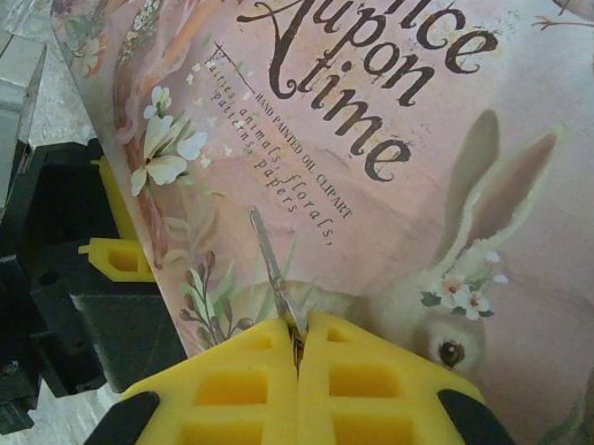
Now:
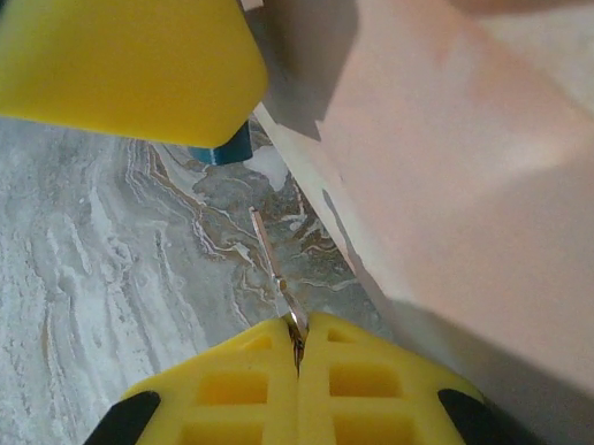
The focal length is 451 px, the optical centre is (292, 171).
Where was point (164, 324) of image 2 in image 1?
out of view
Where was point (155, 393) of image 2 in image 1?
on the gripper
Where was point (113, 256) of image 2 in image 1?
hidden
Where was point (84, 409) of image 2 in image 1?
out of view
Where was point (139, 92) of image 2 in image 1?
out of view
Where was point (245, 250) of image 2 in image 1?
hidden
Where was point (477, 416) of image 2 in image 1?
on the gripper
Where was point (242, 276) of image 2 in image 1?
hidden
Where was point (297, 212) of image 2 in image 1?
hidden
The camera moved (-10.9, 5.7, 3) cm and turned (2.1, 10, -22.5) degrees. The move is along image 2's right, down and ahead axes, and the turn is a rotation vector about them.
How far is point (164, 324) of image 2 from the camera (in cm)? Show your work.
Match in image 1: out of view, so can't triangulate
Depth by eye ≈ 16.4 cm
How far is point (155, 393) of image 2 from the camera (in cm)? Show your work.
Match in image 1: it moves with the camera, so can't triangulate
Depth by eye ≈ 6.4 cm
